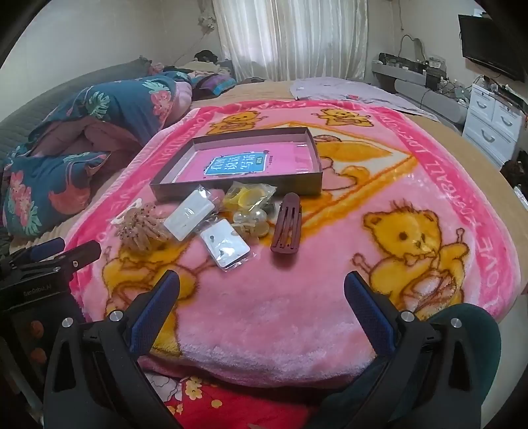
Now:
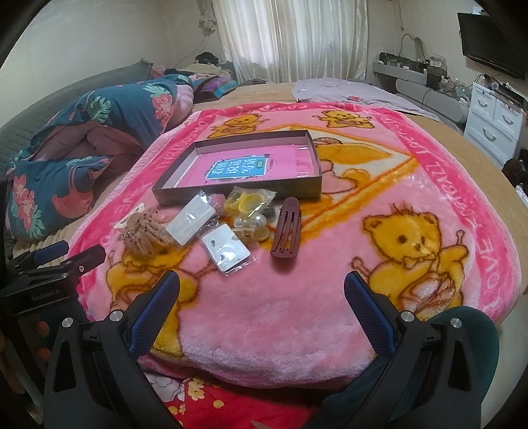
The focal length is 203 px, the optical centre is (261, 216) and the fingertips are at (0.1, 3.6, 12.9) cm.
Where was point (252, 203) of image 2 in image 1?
[251, 198]
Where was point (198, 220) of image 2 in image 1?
[196, 216]
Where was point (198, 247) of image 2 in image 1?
[196, 243]
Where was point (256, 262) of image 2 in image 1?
[255, 258]
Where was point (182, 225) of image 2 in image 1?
[180, 220]
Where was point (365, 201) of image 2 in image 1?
[365, 198]
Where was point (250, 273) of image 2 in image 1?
[250, 269]
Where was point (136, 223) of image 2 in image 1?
[133, 218]
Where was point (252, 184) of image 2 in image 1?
[252, 180]
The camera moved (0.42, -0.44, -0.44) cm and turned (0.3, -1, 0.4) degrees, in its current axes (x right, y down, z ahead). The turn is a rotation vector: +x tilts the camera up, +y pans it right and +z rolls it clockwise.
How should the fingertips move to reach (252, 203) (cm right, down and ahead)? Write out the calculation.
In image 1: (251, 198)
Lens distortion: small
Without the rotation = (251, 198) rotated by (-0.3, 1, -0.4) degrees = (254, 199)
Disparity in y = 199 − 203 = -4 px, too small to triangulate
Depth by eye ≈ 25.6 cm
Right of the camera = (x − centre x) × depth ÷ focal length = (252 − 261) × 25.6 ÷ 203 = -1.1 cm
Down from the camera = (y − centre y) × depth ÷ focal length = (203 − 216) × 25.6 ÷ 203 = -1.6 cm
Offset = (right, down, depth) − fingertips = (-1.1, -1.6, 25.6) − (0.1, 3.6, 12.9) = (-1.2, -5.2, 12.7) cm
Between the fingers? no
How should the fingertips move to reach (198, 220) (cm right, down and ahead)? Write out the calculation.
In image 1: (196, 216)
Lens distortion: small
Without the rotation = (196, 216) rotated by (-0.3, 1, -0.4) degrees = (200, 217)
Disparity in y = 217 − 220 = -3 px, too small to triangulate
Depth by eye ≈ 27.5 cm
Right of the camera ≈ -8.9 cm
Down from the camera ≈ 0.6 cm
Offset = (right, down, depth) − fingertips = (-8.9, 0.6, 27.5) − (0.1, 3.6, 12.9) = (-9.0, -3.0, 14.6) cm
Between the fingers? no
